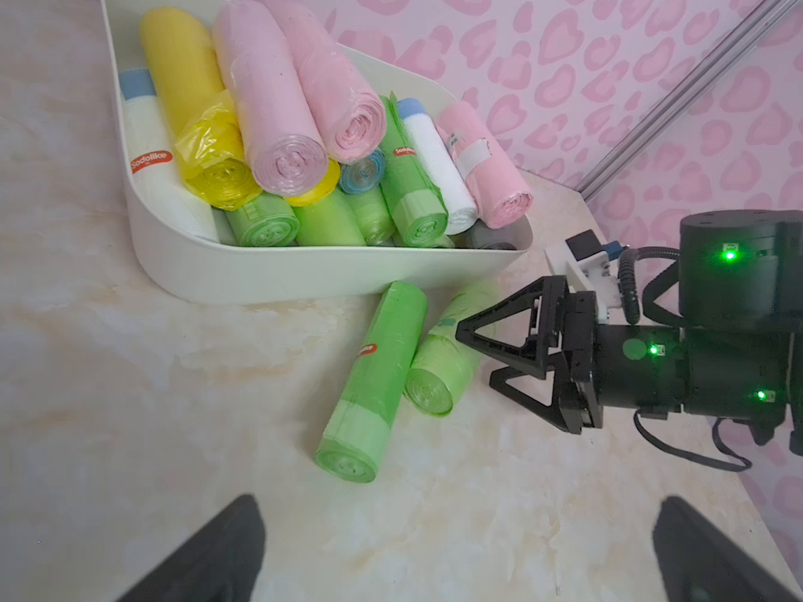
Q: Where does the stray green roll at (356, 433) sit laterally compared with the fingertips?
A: 0.064 m left, roughly.
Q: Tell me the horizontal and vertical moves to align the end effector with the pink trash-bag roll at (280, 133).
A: Move 0.107 m left and 0.056 m up.
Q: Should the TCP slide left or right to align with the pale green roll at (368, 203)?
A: Left, judging by the image.
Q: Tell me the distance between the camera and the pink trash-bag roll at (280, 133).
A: It's 0.243 m away.
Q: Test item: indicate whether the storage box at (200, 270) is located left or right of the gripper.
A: Hmm, left.
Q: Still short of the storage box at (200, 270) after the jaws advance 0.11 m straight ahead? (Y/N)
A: Y
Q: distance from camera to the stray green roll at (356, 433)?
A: The depth is 0.253 m.
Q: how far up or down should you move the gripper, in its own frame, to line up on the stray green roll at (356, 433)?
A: Shift 0.103 m down.
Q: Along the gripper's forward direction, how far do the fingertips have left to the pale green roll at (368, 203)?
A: 0.296 m.
